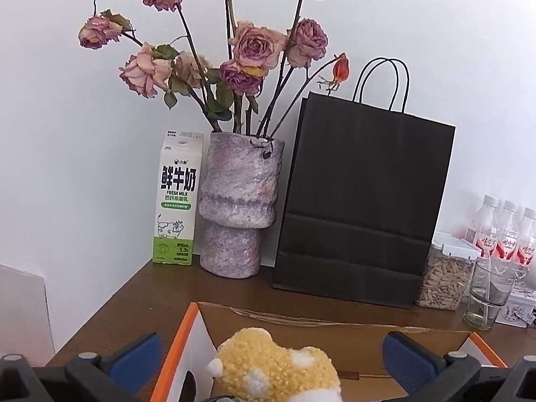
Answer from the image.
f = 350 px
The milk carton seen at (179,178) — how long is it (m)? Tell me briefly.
Around 0.229 metres, longest side.
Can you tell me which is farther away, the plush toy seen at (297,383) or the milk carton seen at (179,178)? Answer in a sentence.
That would be the milk carton.
